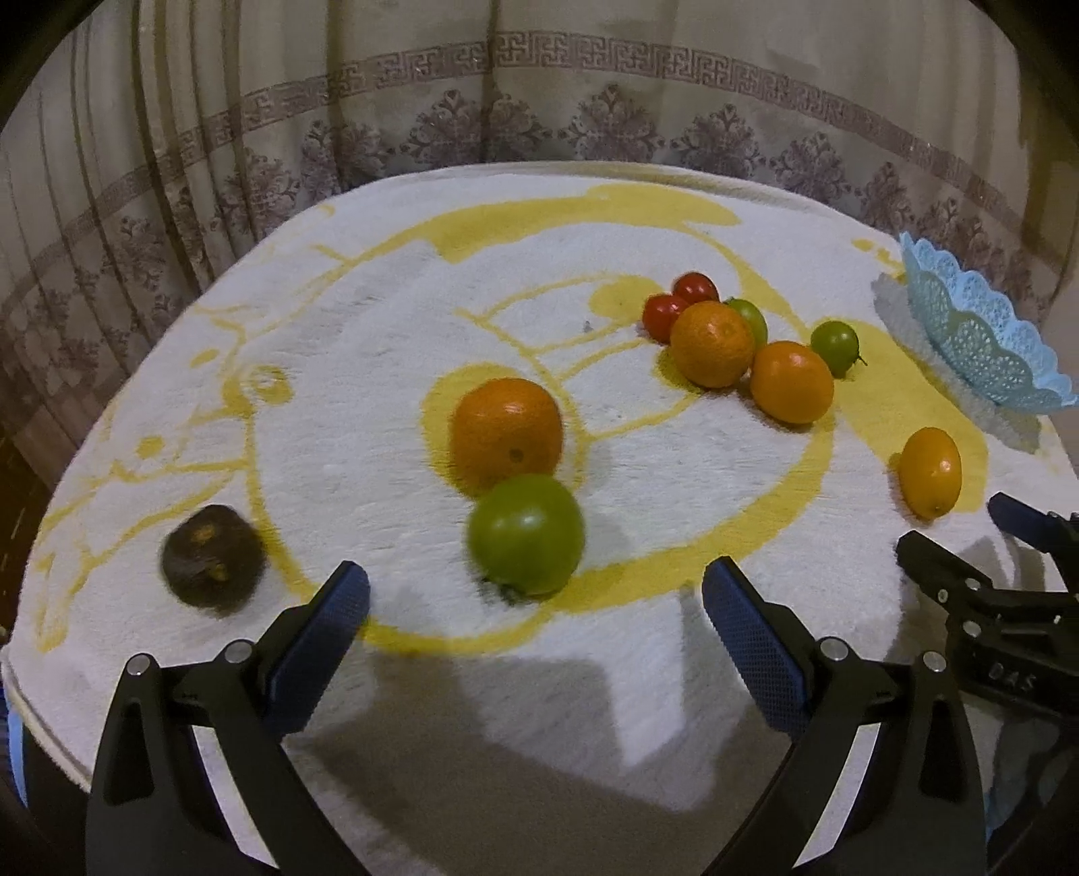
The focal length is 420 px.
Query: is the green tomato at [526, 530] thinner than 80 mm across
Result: Yes.
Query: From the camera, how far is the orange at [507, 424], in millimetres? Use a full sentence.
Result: The camera is separated from the orange at [507, 424] by 125 mm.
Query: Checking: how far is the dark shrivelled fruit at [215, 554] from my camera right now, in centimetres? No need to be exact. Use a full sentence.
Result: The camera is separated from the dark shrivelled fruit at [215, 554] by 10 cm.
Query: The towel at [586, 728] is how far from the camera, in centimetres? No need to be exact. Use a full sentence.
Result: The towel at [586, 728] lies at roughly 10 cm from the camera.
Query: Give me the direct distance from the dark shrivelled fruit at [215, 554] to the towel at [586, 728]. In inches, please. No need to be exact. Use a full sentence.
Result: Measured point to point, the dark shrivelled fruit at [215, 554] and the towel at [586, 728] are 5 in apart.
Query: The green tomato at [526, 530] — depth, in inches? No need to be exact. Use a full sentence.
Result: The distance between the lens and the green tomato at [526, 530] is 4 in.
